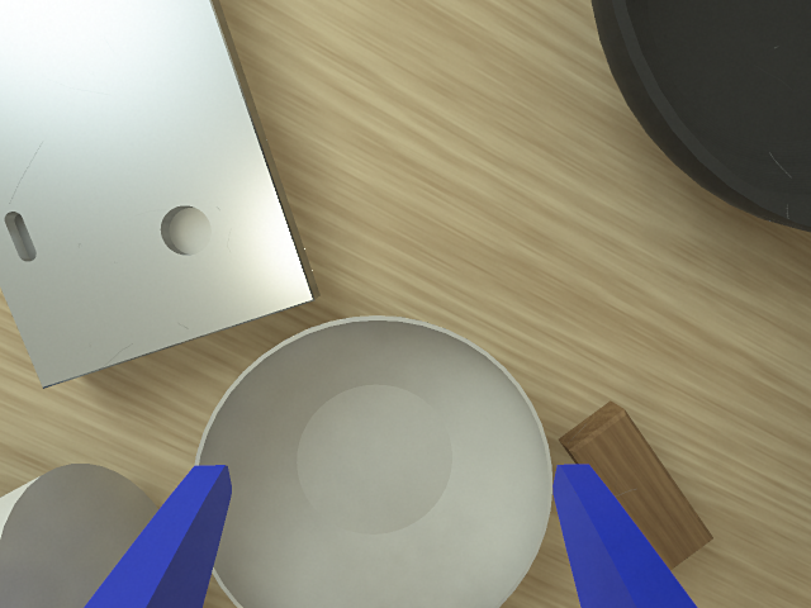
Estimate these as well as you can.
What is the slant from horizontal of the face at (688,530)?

0°

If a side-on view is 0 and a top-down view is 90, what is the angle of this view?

83°

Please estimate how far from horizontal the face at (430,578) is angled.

37°

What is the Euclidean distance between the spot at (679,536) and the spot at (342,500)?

11 centimeters

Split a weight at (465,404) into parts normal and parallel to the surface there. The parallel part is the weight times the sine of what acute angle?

29°

